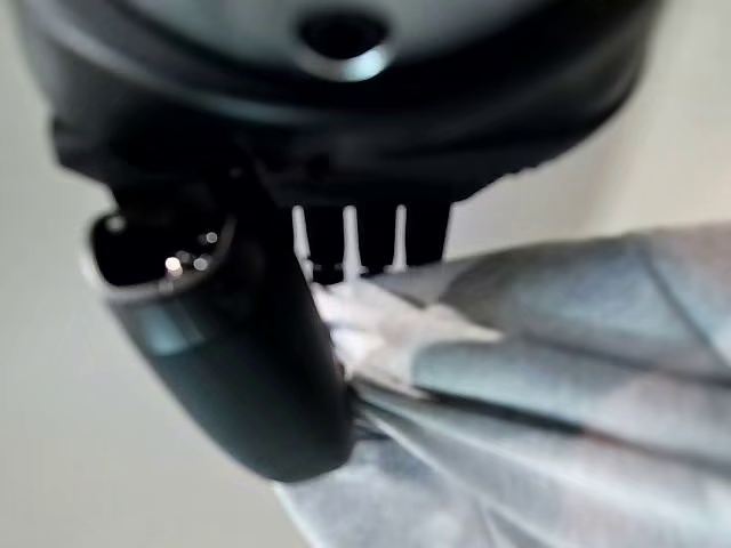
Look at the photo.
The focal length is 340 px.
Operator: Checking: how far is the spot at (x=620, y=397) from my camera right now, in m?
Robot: 0.070
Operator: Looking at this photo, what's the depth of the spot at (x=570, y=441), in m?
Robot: 0.074
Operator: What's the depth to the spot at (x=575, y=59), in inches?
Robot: 1.6
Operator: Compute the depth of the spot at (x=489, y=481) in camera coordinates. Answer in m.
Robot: 0.081
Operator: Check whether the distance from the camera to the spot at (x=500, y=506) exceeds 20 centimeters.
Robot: No.
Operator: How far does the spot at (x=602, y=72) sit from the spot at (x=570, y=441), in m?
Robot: 0.070
